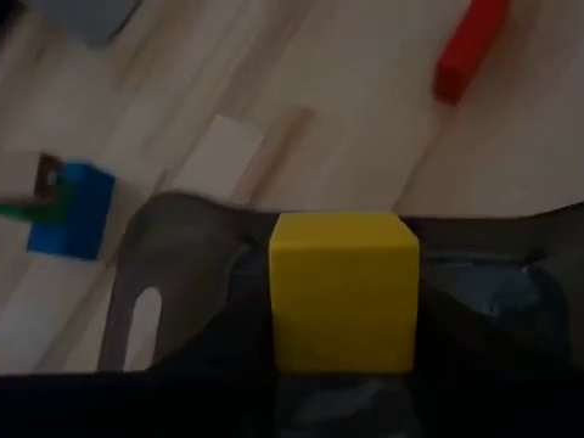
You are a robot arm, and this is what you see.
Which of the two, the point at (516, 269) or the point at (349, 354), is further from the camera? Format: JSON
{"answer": "point at (516, 269)"}
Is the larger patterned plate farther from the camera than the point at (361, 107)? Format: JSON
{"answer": null}
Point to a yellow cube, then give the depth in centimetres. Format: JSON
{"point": [344, 303], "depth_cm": 8.3}
